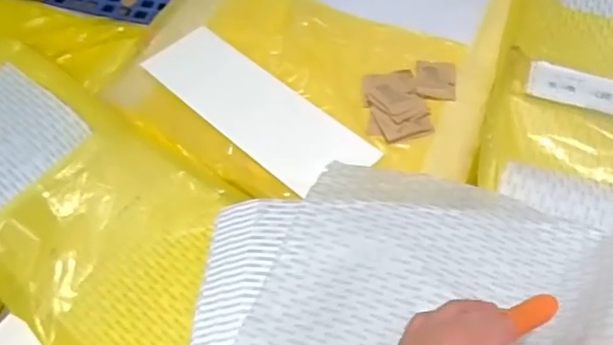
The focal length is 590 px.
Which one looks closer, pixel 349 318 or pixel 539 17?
pixel 349 318

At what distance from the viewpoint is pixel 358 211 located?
0.608m

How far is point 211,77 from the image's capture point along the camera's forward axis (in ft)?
2.525

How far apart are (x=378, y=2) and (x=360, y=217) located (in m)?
0.491

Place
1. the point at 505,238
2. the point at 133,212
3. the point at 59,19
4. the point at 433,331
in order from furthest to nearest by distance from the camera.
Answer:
the point at 59,19 > the point at 133,212 > the point at 505,238 > the point at 433,331

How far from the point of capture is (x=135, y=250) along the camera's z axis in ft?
2.092

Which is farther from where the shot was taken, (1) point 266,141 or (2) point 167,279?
(1) point 266,141

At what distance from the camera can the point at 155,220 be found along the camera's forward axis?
25.64 inches

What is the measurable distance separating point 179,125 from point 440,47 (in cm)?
36.1

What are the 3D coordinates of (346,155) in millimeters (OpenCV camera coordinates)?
(48, -20, 701)

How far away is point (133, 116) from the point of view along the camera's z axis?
0.730 m

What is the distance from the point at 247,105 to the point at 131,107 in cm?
14.7

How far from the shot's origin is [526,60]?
745mm

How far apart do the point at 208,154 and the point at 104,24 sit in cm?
28.9

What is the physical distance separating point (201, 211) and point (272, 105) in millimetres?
172

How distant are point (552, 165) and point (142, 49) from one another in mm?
555

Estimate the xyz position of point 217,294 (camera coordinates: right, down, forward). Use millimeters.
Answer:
(-87, 118, 570)

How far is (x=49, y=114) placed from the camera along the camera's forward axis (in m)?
0.709

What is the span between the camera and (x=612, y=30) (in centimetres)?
79.4

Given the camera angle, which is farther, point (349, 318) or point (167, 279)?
point (167, 279)

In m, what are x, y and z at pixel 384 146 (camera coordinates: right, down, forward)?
(0.095, -0.031, 0.708)

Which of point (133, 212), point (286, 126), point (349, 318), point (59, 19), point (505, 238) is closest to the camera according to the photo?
point (349, 318)

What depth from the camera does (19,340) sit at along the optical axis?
629 millimetres
